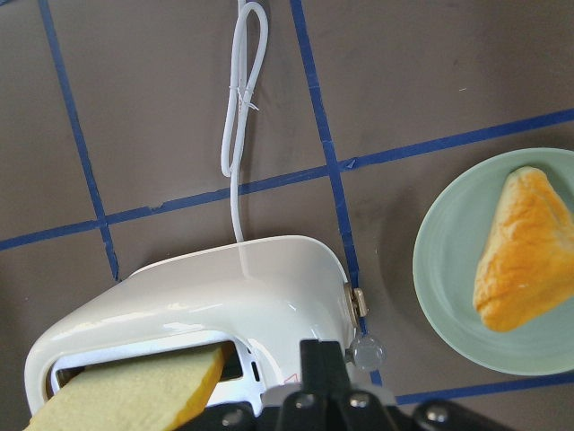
The spot at (475, 172) is at a depth of 0.354 m.
Along the optical axis, the spot at (306, 256) is offset behind the spot at (100, 368) by 0.048 m.
The distance from the camera to the spot at (508, 209) is 0.344 m.
The estimated depth of the spot at (43, 30) from the camera is 0.411 m.
